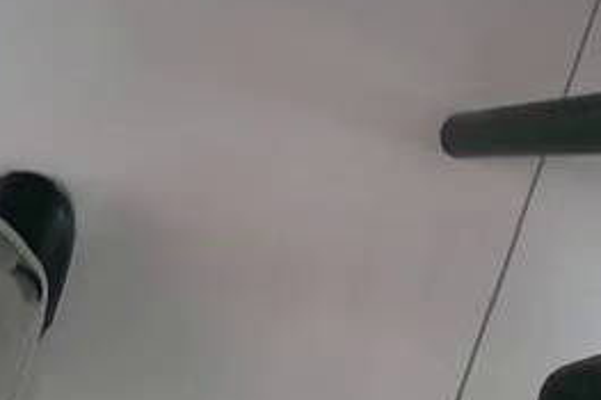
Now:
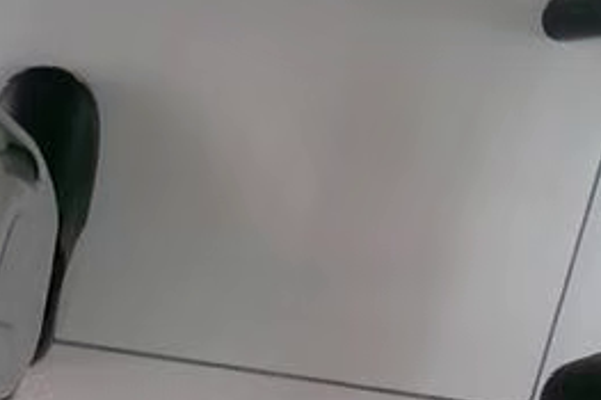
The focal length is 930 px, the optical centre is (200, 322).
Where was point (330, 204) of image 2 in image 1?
[215, 300]
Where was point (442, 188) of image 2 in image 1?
[332, 295]
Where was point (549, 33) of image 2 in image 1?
[447, 150]
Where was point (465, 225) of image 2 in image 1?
[354, 334]
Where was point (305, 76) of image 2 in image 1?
[196, 171]
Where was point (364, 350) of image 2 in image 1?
out of view
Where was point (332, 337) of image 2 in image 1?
out of view
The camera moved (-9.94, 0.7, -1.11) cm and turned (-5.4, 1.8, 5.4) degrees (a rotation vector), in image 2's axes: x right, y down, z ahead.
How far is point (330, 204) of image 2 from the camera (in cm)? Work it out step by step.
Match in image 1: (215, 300)
Lens distortion: small
With the camera's turn undone = (215, 300) rotated by (5.4, -1.8, -5.4) degrees = (180, 212)
Parallax in x = 180 − 330 = -150 px
Pixels from centre = 180 − 200 = -20 px
Depth = (focal length × move right − pixels from centre × move ahead) ÷ parallax = (930 × (-9.94) − (-20) × (-1.11)) ÷ (-150) = (-9244.2 − 22.2) ÷ (-150) = -9266.4 ÷ (-150) = 61.8 cm
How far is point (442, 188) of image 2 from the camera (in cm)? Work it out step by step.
Match in image 1: (332, 295)
Lens distortion: small
With the camera's turn undone = (332, 295) rotated by (5.4, -1.8, -5.4) degrees = (296, 196)
Parallax in x = 296 − 442 = -146 px
Pixels from centre = 296 − 200 = 96 px
Depth = (focal length × move right − pixels from centre × move ahead) ÷ parallax = (930 × (-9.94) − 96 × (-1.11)) ÷ (-146) = (-9244.2 − (-106.56)) ÷ (-146) = -9137.64 ÷ (-146) = 62.6 cm
